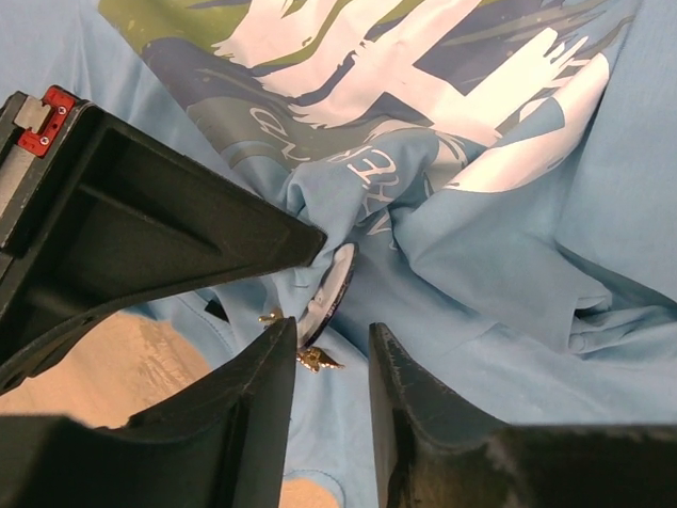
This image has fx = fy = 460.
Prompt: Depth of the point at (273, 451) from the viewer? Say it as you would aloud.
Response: Ten centimetres

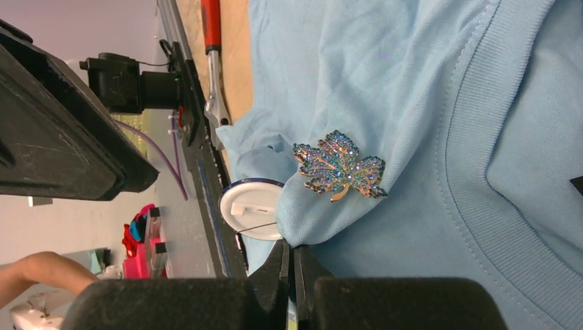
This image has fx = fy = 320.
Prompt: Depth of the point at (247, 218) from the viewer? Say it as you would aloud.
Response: Sixteen centimetres

